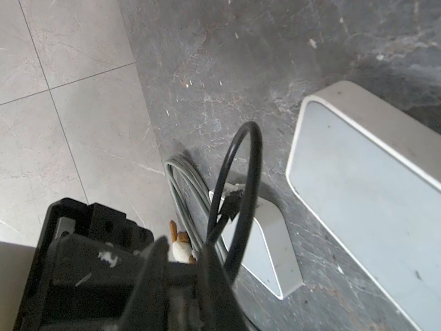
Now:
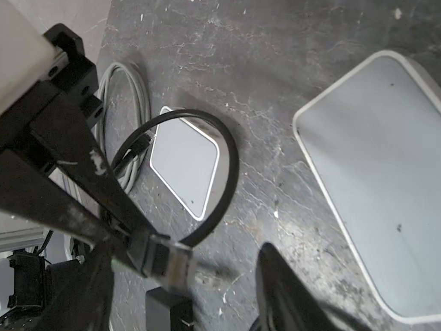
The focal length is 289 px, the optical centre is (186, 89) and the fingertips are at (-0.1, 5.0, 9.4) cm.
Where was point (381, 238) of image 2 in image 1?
[413, 290]
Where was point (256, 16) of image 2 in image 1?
[229, 83]
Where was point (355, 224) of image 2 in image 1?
[384, 278]
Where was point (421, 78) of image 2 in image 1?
[345, 113]
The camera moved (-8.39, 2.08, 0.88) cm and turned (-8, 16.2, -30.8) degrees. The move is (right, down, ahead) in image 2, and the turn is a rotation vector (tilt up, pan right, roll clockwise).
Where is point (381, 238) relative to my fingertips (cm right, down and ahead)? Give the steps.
Match in image 1: (413, 290)
Lens distortion: small
Corrected for the turn = (413, 290) rotated by (8, -16.2, 30.8) degrees = (199, 270)
Shift in x = 199 − 381 = -182 px
Pixels from centre = 199 − 186 = 13 px
Depth = (focal length × move right − pixels from centre × move ahead) / shift = (289 × (-8.39) − 13 × 0.88) / (-182) = (-2424.71 − 11.44) / (-182) = -2436.15 / (-182) = 13.4 cm
Right of the camera ≈ 9.1 cm
Down from the camera ≈ 6.5 cm
Offset = (right, down, depth) − fingertips = (9.1, 6.5, 13.4) − (-0.1, 5.0, 9.4) = (9.2, 1.5, 4.0) cm
Is that point where the fingertips would close? no
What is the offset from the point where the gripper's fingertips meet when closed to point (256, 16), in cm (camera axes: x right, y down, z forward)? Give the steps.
Match in image 1: (229, 83)
Lens distortion: small
Corrected for the turn = (229, 83) rotated by (8, -16.2, 30.8) degrees = (158, 45)
Shift in x = 158 − 256 = -98 px
Pixels from centre = 158 − 186 = -28 px
Depth = (focal length × move right − pixels from centre × move ahead) / shift = (289 × (-8.39) − (-28) × 0.88) / (-98) = (-2424.71 − (-24.64)) / (-98) = -2400.07 / (-98) = 24.5 cm
Right of the camera ≈ 6.0 cm
Down from the camera ≈ -5.9 cm
Offset = (right, down, depth) − fingertips = (6.0, -5.9, 24.5) − (-0.1, 5.0, 9.4) = (6.1, -10.9, 15.1) cm
Is that point where the fingertips would close? no
